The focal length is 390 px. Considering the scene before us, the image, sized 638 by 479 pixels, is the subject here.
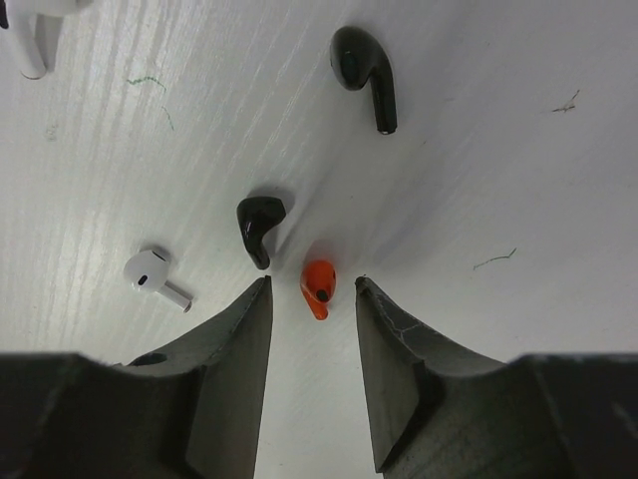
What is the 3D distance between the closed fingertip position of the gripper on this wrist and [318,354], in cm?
5.3

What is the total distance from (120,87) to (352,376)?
0.160m

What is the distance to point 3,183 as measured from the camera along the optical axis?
0.133 m

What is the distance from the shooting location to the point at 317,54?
108 millimetres

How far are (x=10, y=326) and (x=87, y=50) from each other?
0.140 m

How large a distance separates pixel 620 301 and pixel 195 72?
186mm

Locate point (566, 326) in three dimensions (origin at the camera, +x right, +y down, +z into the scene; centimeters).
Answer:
(11.1, 3.8, 17.2)

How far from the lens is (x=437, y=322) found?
0.564ft

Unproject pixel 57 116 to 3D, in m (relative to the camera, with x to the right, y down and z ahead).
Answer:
(-0.081, -0.038, 0.119)

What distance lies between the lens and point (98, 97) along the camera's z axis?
11.5cm

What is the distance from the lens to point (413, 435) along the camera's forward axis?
0.067 m

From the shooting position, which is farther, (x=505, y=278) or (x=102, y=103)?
(x=505, y=278)

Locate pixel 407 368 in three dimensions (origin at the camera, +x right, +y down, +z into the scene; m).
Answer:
(0.015, 0.022, 0.068)

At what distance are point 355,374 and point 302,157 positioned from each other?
12.0cm

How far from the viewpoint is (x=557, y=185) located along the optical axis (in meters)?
0.131

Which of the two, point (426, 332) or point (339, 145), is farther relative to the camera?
point (339, 145)

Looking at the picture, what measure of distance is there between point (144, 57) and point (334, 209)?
0.243 ft

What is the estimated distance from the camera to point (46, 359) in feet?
0.114

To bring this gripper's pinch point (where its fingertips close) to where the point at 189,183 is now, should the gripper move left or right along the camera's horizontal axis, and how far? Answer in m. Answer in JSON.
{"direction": "left", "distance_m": 0.042}

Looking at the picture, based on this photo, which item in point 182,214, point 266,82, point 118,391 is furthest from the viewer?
point 182,214

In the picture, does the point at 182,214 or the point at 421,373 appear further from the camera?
the point at 182,214

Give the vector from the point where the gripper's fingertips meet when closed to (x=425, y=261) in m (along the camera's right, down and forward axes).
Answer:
(0.043, -0.009, 0.002)

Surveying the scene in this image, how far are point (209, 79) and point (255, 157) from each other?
0.027 meters

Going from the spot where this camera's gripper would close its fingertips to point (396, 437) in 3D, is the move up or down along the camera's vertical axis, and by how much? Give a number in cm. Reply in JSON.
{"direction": "down", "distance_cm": 2.1}

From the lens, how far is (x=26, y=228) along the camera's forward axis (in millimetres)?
144

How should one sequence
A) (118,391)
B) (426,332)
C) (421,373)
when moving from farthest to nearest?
(426,332) > (421,373) > (118,391)

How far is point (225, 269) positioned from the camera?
15.5 centimetres
